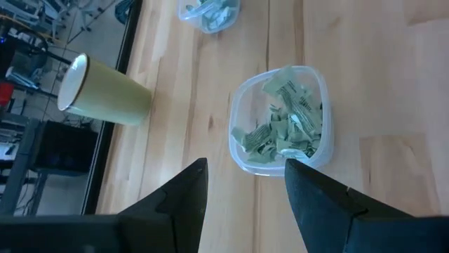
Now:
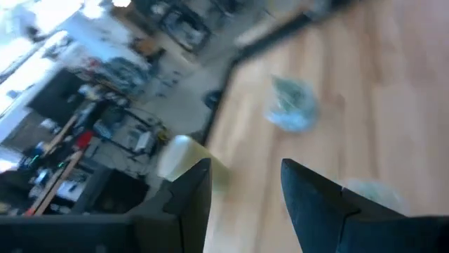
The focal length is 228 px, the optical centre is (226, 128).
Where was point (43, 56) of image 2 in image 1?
out of view
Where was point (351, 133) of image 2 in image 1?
[277, 22]
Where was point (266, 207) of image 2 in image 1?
[190, 126]
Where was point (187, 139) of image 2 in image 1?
[86, 60]
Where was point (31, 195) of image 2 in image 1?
out of view
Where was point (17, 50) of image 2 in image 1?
out of view
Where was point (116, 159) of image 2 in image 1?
[50, 111]
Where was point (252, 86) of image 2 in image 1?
out of view
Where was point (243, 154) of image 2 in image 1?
[164, 73]
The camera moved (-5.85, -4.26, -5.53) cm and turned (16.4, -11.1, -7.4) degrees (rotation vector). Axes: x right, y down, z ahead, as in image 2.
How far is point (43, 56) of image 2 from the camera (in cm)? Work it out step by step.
Match in image 1: out of view, so can't triangulate
Estimated depth: about 372.6 cm
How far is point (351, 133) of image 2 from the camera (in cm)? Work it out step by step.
Match in image 1: (277, 22)
Lens distortion: small
Corrected for the turn = (277, 22) rotated by (-16.4, 11.1, 7.4) degrees = (329, 99)
Shift in y = 99 - 133 = -34 px
Pixels from centre = 99 - 128 = -29 px
Depth = (focal length * move down - pixels from centre * move ahead) / shift = (228 * (-4.26) - (-29) * (-5.53)) / (-34) = (-971.28 - 160.37) / (-34) = -1131.65 / (-34) = 33.3 cm
